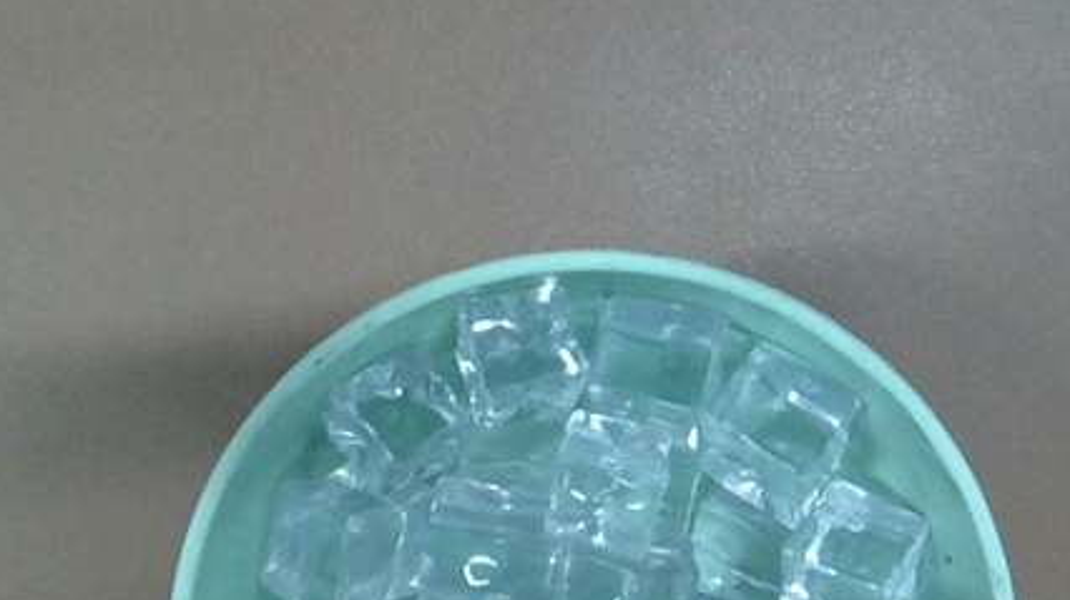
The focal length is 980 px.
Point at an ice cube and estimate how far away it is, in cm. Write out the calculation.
Pixel: (521, 362)
Edge pixels: (461, 366), (576, 339)
Size in the image = sqrt((576 - 461)**2 + (366 - 339)**2) = 118 px
Physical size ~ 2.0 cm
Depth = focal length * physical size / size in the image = 980 * 2.0 / 118 = 16.6 cm
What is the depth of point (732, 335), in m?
0.163
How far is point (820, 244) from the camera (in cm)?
19.8
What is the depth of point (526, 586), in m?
0.168
